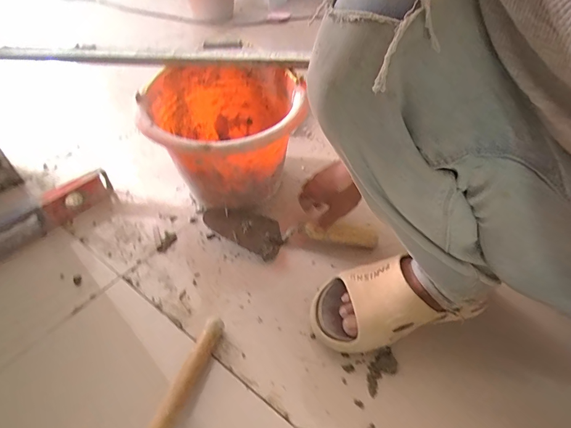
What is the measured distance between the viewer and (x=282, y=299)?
1.771 feet

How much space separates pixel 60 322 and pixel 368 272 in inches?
17.31

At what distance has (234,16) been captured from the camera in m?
1.368

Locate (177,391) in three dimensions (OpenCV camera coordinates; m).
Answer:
(-0.125, 0.206, 0.417)

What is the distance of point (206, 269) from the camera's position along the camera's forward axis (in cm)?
57.4

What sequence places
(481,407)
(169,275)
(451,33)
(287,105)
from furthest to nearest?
(287,105)
(169,275)
(481,407)
(451,33)

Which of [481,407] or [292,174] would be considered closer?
[481,407]

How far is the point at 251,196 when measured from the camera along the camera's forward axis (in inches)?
24.84

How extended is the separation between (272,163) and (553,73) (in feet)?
1.433

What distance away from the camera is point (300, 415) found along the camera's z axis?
1.410ft

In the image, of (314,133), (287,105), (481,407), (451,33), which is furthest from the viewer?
(314,133)

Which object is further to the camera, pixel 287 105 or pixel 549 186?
pixel 287 105

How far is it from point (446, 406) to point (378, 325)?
12.1cm

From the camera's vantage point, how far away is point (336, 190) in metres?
0.504

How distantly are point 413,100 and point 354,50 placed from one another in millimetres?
46

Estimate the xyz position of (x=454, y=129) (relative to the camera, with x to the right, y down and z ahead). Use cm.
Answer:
(10.3, -5.1, 21.9)

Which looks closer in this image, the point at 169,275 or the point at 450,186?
the point at 450,186

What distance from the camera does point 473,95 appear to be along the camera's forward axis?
214mm

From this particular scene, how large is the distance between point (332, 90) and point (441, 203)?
11.6 cm

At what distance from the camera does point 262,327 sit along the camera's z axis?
509 mm

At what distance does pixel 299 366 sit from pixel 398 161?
0.327 m

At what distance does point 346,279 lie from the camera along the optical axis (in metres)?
0.499

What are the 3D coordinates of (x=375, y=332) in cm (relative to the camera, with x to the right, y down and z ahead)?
(11.3, 14.9, 45.2)
